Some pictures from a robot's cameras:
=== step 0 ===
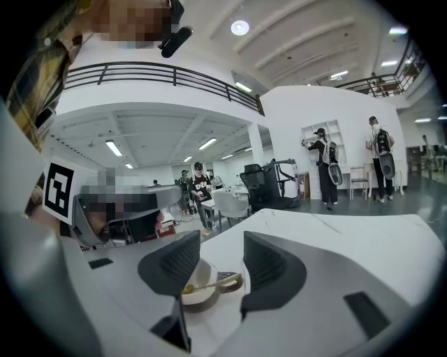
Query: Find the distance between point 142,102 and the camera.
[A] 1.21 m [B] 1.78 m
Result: [A] 1.21 m
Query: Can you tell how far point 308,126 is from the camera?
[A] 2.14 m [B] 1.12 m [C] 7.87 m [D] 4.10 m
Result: [A] 2.14 m
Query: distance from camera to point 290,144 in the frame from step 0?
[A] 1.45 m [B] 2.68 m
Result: [B] 2.68 m
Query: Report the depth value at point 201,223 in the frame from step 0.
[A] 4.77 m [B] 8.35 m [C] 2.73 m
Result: [C] 2.73 m
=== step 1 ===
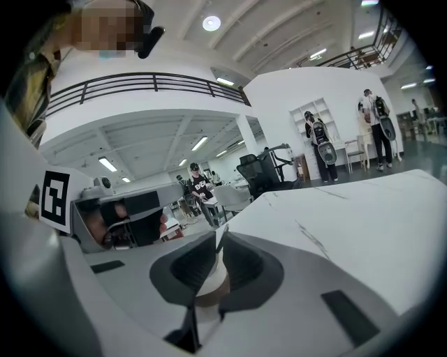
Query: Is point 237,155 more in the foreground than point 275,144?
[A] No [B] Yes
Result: [A] No
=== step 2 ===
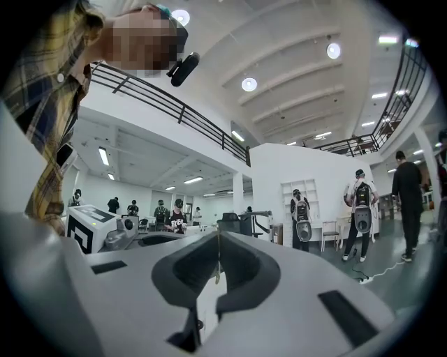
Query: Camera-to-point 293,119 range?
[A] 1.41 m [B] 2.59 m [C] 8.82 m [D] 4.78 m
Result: [D] 4.78 m
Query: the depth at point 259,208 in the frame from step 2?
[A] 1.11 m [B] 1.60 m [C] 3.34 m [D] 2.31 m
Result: [C] 3.34 m
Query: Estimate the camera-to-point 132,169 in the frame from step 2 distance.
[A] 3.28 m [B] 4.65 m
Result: [A] 3.28 m
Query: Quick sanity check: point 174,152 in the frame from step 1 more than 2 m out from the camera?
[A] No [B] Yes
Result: [B] Yes
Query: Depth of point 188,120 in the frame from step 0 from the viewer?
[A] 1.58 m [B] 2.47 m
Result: [B] 2.47 m
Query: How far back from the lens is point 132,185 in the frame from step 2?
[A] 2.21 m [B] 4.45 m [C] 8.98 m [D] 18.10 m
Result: [B] 4.45 m
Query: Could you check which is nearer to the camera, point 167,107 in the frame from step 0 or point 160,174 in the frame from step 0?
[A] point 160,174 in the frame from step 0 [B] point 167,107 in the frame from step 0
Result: [B] point 167,107 in the frame from step 0
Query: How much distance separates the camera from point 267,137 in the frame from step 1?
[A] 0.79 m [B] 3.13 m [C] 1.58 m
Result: [B] 3.13 m
